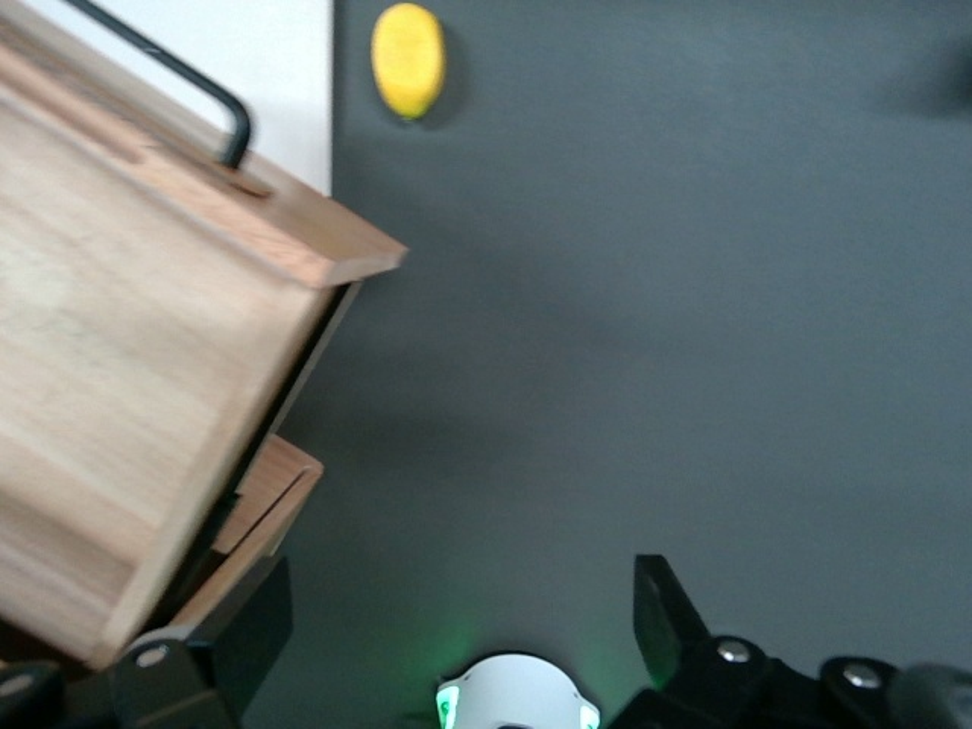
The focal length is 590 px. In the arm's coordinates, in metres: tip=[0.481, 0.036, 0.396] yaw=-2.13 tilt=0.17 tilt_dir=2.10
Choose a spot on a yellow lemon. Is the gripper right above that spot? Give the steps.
Yellow lemon: at (410, 58)
Where the gripper would land: (518, 300)
Offset right in the image ≈ -0.082 m
Offset up in the image ≈ 0.201 m
Image right, in the arm's axes = (cos(yaw), sin(yaw)) = (cos(-2.13), sin(-2.13)) = (-0.531, -0.848)
Image up, in the arm's axes = (-sin(yaw), cos(yaw)) = (0.848, -0.531)
Move = offset right × image right + offset up × image up = -0.082 × (-0.531, -0.848) + 0.201 × (0.848, -0.531) = (0.214, -0.037) m
Target = tip + move = (0.481, 0.036) + (0.214, -0.037) = (0.695, -0.001) m
Distance to move = √(0.214² + (-0.037)²) = 0.217 m
Lined up (within 0.02 m)? 0.217 ≥ 0.02, so no
